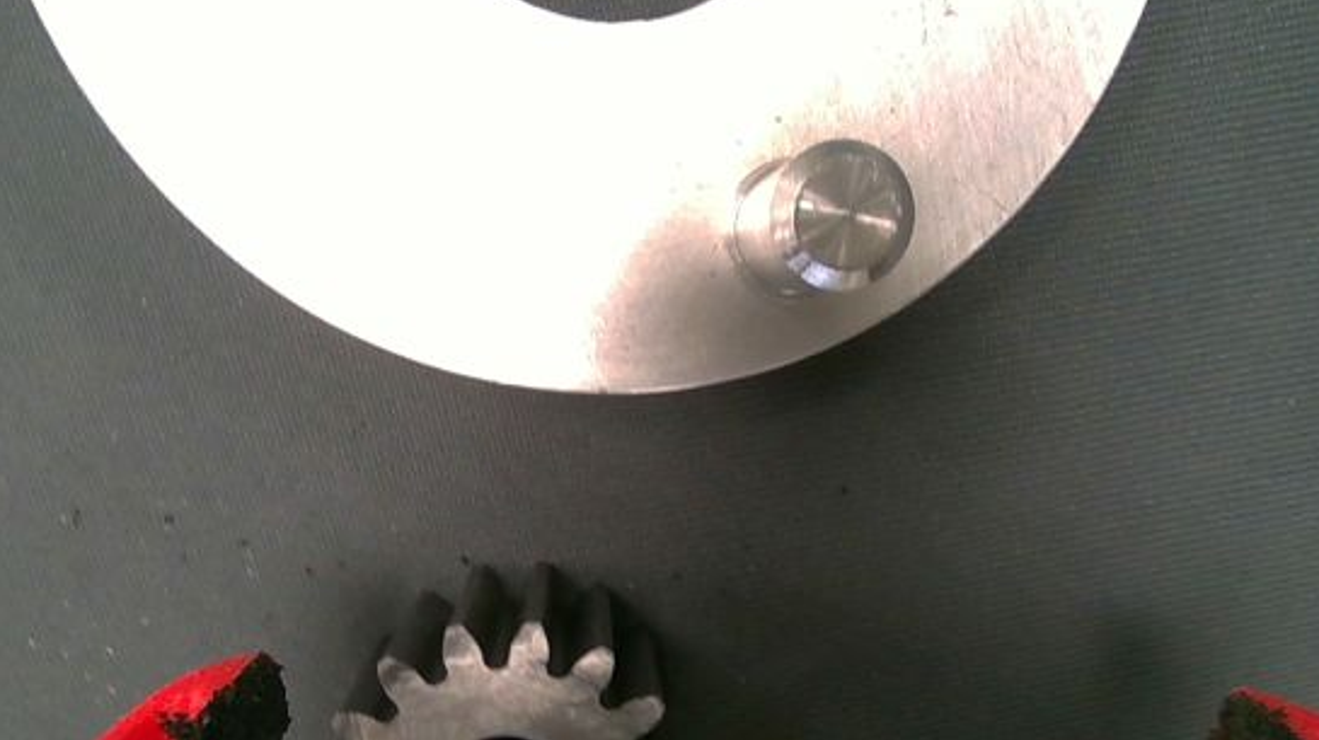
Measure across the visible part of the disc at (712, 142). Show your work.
Physical size ~ 11.4 cm
Edge pixels: (119, 142), (1073, 142)
Size in the image = 1073 - 119 = 954 px
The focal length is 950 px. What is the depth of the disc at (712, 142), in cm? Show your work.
Depth = focal length * physical size / size in the image = 950 * 11.4 / 954 = 11.4 cm
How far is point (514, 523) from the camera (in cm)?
12.5
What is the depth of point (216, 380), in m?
0.12
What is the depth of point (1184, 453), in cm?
13.3
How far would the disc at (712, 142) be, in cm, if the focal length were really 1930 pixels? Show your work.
Depth = focal length * physical size / size in the image = 1930 * 11.4 / 954 = 23.1 cm
